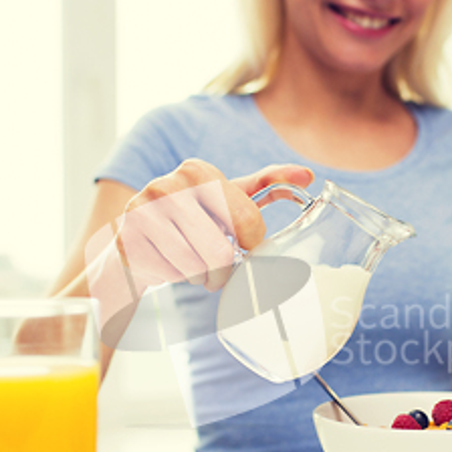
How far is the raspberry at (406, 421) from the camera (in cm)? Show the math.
Endpoints: (391, 426), (421, 427)
True size ≈ 2.5 cm
Size in pixels = √((421 - 391)² + (427 - 426)²) = 30 px
Focal length ≈ 800 px
Depth = focal length · true size / size in pixels = 800 · 2.5 / 30 = 66.7 cm
